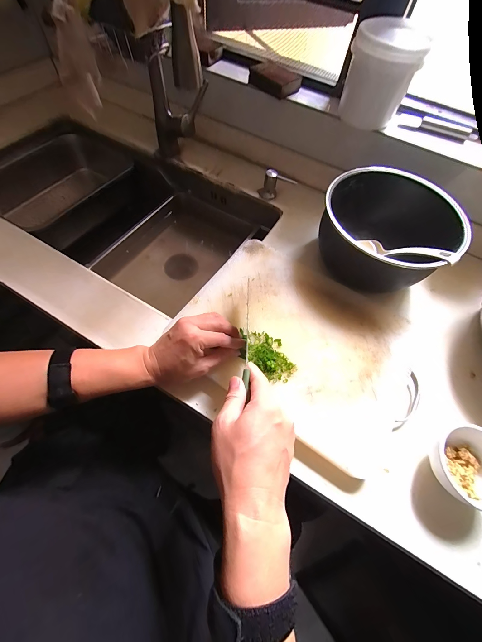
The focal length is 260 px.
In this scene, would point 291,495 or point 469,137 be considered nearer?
point 469,137

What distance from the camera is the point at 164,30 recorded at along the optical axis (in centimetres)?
43.8

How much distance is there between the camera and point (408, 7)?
1.519 feet

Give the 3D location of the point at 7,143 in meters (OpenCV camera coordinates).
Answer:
(-0.615, -0.468, 0.696)

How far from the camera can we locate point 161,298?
61.5 cm

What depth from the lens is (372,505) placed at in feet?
1.132

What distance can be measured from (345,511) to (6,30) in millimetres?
1176

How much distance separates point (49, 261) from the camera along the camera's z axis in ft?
1.618

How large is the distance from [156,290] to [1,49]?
0.717 metres

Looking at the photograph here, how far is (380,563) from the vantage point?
791 mm

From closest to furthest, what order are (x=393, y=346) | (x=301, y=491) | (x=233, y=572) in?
(x=233, y=572)
(x=393, y=346)
(x=301, y=491)

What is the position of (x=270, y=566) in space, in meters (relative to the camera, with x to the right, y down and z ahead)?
(0.022, 0.178, 0.192)

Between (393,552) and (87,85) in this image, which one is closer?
(87,85)

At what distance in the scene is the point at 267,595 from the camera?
18.3 centimetres

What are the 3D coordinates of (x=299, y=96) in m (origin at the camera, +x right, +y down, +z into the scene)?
(0.128, -0.496, 0.582)

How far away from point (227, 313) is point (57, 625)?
1.194 ft

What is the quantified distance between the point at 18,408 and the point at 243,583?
0.278m

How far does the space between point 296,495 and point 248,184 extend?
1130 mm

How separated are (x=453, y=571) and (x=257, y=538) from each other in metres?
0.302

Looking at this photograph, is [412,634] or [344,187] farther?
[412,634]

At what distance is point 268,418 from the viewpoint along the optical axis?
0.780 ft

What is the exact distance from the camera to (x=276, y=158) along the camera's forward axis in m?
0.675

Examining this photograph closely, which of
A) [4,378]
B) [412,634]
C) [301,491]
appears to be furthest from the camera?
[301,491]
